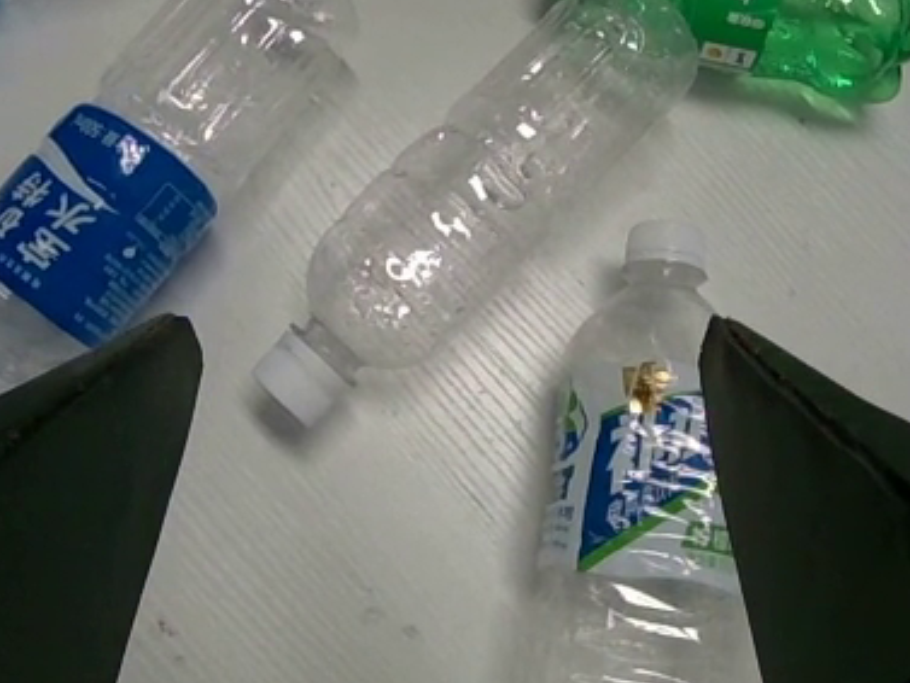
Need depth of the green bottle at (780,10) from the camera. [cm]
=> It's roughly 38.5 centimetres from the lens.
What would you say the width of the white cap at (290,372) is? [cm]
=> It's about 2.0 centimetres across.
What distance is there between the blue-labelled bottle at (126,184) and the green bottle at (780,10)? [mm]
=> I'd say 262 millimetres.
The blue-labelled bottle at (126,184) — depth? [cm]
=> 32.4 centimetres or so.
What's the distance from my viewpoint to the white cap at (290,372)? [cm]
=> It's 32.8 centimetres away.
